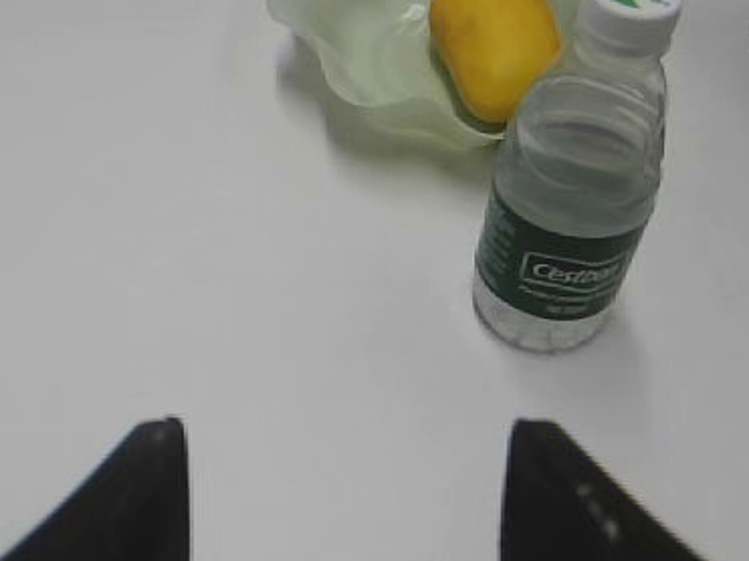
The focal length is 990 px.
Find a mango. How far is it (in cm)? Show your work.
Location: (493, 29)
Endpoints: (444, 62), (549, 9)
Span in the image = sqrt((549 - 444)^2 + (62 - 9)^2) = 118 px
Real span: about 6.0 cm
Depth = focal length * real span / span in the image = 990 * 6.0 / 118 = 50.3 cm
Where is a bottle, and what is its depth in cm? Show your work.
Location: (578, 162)
Endpoints: (503, 140), (659, 172)
Span in the image = sqrt((659 - 503)^2 + (172 - 140)^2) = 159 px
Real span: about 5.7 cm
Depth = focal length * real span / span in the image = 990 * 5.7 / 159 = 35.5 cm
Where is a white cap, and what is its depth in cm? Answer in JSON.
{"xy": [628, 11], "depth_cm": 31.6}
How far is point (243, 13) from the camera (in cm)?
58.7
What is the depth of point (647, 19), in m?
0.315
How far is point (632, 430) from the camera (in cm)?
40.6
